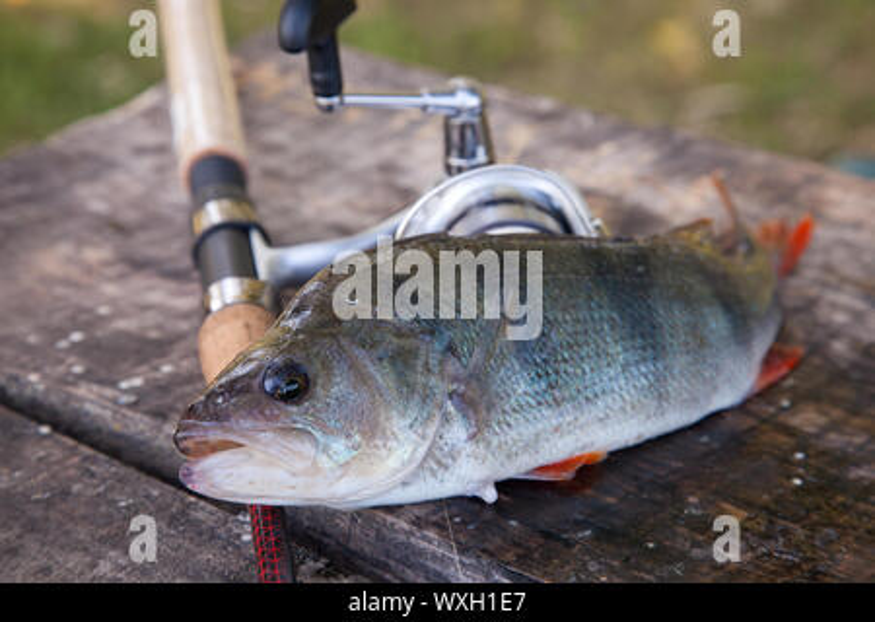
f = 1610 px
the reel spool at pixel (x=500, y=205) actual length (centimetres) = 5
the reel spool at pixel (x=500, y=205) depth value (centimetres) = 43
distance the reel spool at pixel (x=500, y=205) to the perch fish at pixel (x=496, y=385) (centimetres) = 7
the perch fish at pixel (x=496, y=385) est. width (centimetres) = 6
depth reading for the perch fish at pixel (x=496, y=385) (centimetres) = 39
